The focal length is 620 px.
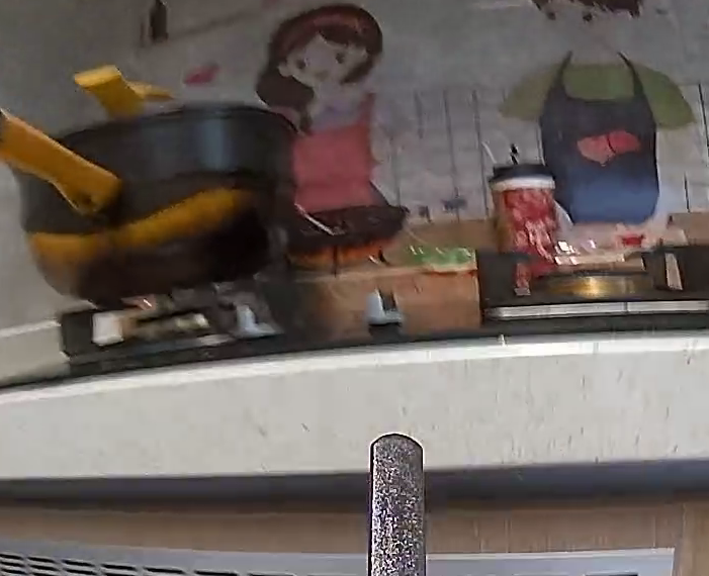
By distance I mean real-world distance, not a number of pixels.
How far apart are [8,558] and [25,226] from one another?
13.28 inches

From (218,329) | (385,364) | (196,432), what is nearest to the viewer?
(385,364)

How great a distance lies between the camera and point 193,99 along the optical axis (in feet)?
3.136

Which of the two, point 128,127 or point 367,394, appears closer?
point 367,394

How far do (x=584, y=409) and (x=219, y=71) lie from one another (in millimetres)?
860

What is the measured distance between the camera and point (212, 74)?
3.104 feet

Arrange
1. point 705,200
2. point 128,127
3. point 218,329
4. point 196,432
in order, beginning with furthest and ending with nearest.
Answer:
point 705,200
point 218,329
point 128,127
point 196,432

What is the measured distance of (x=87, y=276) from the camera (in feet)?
1.863

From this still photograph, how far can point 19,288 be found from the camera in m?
0.862

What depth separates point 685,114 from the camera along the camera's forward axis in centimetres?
76.3

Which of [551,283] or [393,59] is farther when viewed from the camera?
[393,59]

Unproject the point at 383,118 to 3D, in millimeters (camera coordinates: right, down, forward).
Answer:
(39, -247, 877)

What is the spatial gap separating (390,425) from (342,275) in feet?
2.034

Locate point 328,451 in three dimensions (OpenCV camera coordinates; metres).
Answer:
(-0.013, 0.076, 0.285)

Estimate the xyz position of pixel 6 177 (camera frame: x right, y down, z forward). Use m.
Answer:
(-0.529, -0.200, 0.849)

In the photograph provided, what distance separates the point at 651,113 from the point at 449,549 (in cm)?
71.5

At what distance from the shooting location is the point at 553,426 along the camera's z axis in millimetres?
256

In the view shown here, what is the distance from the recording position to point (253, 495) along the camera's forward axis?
1.064 ft

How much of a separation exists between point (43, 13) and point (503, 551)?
43.28 inches

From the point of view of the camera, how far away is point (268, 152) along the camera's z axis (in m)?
0.601

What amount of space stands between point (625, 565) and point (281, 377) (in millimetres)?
197

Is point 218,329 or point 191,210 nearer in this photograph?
point 191,210

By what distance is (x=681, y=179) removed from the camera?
767 millimetres
